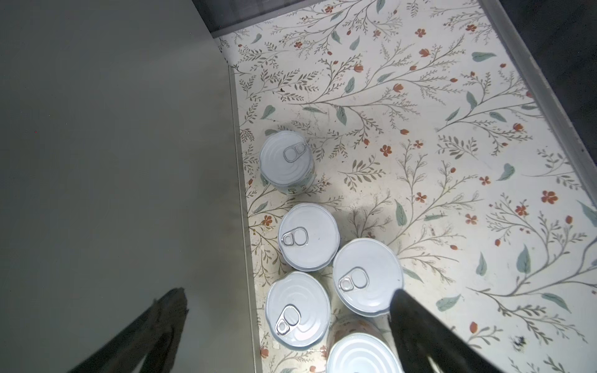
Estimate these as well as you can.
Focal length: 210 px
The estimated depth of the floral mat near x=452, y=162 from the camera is 29.7 centimetres.
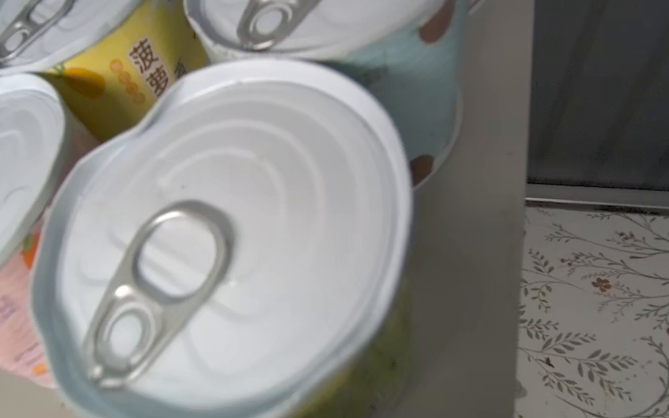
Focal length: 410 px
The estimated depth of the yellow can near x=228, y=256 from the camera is 7.0 centimetres.
